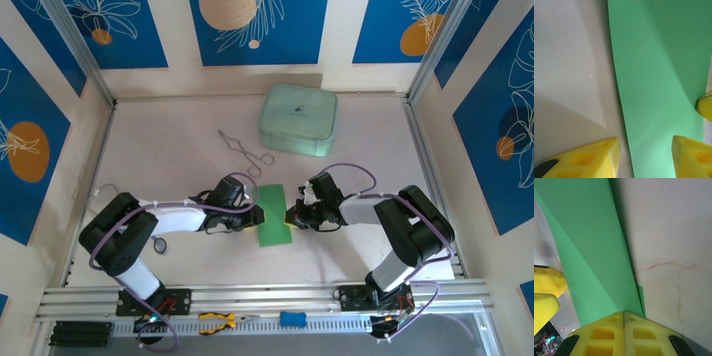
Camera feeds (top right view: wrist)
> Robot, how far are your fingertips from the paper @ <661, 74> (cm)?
4.8 centimetres, roughly.
